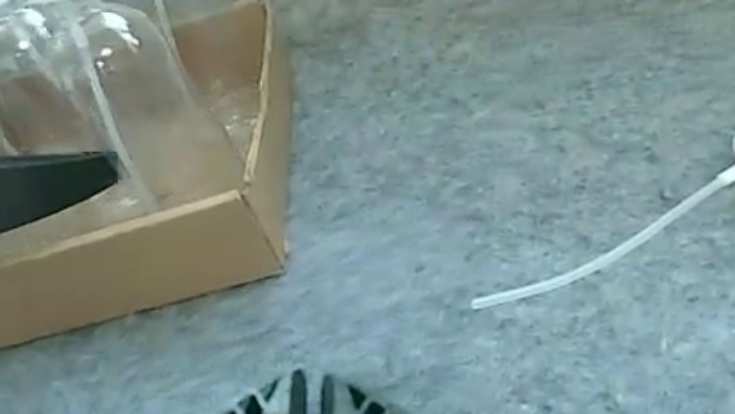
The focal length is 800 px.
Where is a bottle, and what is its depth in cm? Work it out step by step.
Pixel: (109, 54)
Opposite edges: (54, 67), (137, 12)
Size in the image = sqrt((137 - 54)**2 + (67 - 12)**2) = 100 px
Physical size ~ 3.4 cm
Depth = focal length * physical size / size in the image = 800 * 3.4 / 100 = 27.2 cm
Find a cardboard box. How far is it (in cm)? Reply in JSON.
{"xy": [222, 241], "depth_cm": 28.0}
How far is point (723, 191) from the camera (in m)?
0.259
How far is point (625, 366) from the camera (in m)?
0.225
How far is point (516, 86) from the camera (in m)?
0.333
